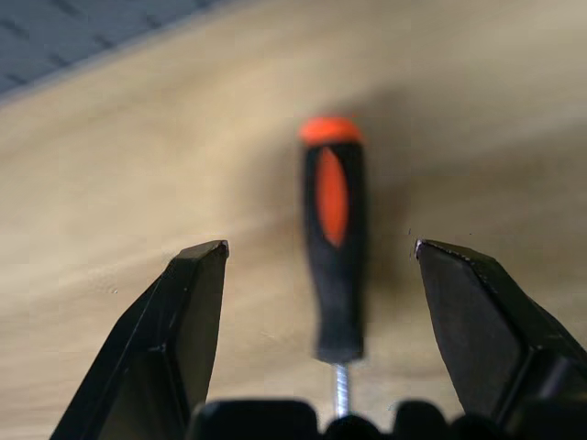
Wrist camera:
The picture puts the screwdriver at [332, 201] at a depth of 12.8cm.
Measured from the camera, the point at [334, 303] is 12.7cm away.
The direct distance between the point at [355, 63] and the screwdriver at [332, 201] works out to 6.1cm.
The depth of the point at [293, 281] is 14.0cm.
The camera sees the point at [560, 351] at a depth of 6.1cm.
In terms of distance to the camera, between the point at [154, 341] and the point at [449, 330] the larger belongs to the point at [449, 330].
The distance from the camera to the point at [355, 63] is 14.6cm.
